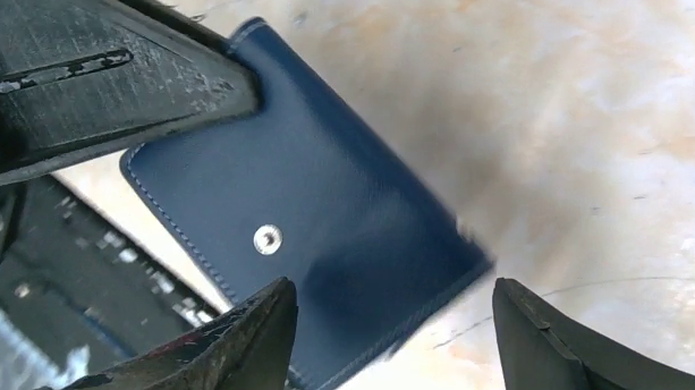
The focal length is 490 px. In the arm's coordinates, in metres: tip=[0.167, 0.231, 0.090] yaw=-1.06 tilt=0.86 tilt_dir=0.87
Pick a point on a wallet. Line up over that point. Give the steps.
Wallet: pixel (278, 189)
Going straight down, the gripper lands at: (397, 286)
Error right in the picture ≈ -0.035 m
Error up in the picture ≈ 0.029 m
Picture right, in the arm's axes = (cos(yaw), sin(yaw)) = (cos(-1.06), sin(-1.06)) = (0.489, -0.872)
Picture up, in the arm's axes = (-sin(yaw), cos(yaw)) = (0.872, 0.489)
Move = error right * picture right + error up * picture up = -0.035 * (0.489, -0.872) + 0.029 * (0.872, 0.489) = (0.008, 0.045) m
Goal = tip + move = (0.167, 0.231) + (0.008, 0.045) = (0.175, 0.276) m
Distance to move = sqrt(0.008^2 + 0.045^2) = 0.046 m
Lined up before moving (within 0.02 m)? 0.046 >= 0.02, so no
